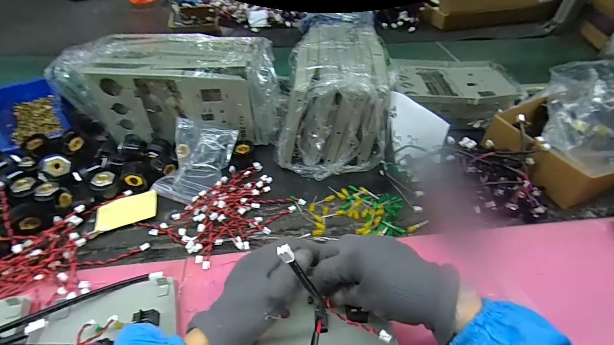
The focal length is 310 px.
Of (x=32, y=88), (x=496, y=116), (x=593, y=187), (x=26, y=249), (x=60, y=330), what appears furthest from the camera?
(x=32, y=88)

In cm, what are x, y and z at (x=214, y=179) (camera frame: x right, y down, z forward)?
(-14.8, 1.1, 49.3)

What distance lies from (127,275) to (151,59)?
0.320 metres

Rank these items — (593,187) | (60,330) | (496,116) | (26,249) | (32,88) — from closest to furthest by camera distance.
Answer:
(60,330)
(26,249)
(593,187)
(496,116)
(32,88)

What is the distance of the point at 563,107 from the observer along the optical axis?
20.68 inches

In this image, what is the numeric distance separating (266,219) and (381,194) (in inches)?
7.15

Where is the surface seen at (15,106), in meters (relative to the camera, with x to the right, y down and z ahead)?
(-0.547, -0.123, 0.576)

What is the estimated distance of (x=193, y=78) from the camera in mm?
447

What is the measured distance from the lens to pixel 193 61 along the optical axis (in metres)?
0.476

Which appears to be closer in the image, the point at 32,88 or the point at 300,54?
the point at 300,54

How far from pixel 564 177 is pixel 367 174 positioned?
10.97 inches

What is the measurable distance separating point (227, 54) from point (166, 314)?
371 millimetres

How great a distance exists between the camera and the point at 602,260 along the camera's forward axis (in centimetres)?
39.3

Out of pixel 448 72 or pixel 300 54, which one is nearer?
pixel 300 54

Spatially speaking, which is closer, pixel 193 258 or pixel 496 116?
pixel 193 258

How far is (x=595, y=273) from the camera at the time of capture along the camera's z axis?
38.1 centimetres

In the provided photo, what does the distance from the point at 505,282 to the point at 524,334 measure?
0.185 m

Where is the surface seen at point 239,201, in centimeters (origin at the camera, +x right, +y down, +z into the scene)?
(-10.1, 4.3, 45.7)

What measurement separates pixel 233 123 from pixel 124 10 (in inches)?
37.55

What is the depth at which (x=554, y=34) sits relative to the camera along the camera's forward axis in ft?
3.054

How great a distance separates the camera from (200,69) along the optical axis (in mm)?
455

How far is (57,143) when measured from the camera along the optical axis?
0.486 m

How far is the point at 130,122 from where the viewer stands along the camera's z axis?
508 mm
